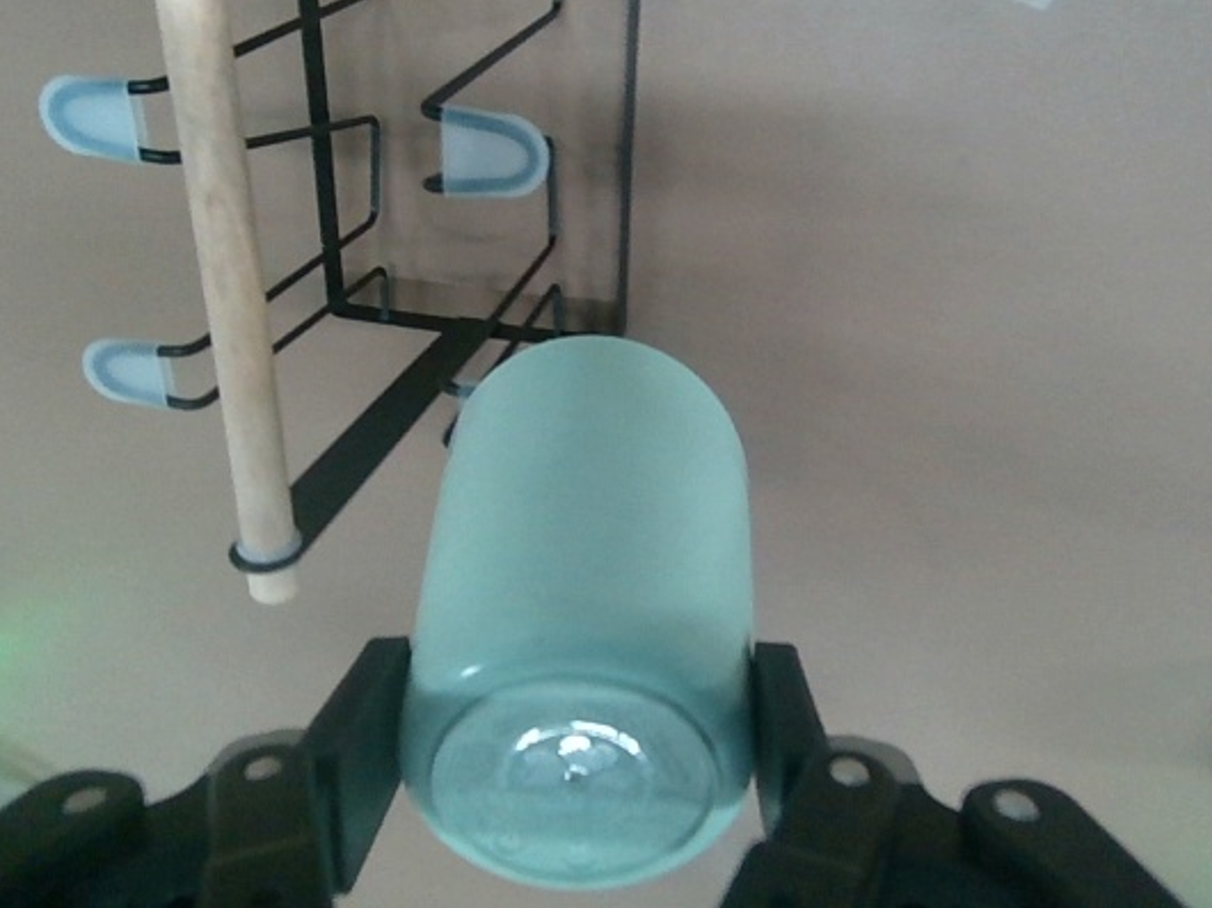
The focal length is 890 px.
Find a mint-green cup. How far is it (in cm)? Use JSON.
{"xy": [577, 723], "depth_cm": 12.7}
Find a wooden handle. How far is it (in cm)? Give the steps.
Location: (195, 60)
Edge pixels: (188, 188), (249, 178)
Size in pixels = sqrt((249 - 188)^2 + (188 - 178)^2) = 62 px
True size: about 1.3 cm
Depth = focal length * true size / size in pixels = 890 * 1.3 / 62 = 18.7 cm
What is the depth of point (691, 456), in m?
0.168
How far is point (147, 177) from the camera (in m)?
0.387
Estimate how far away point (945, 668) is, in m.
0.428
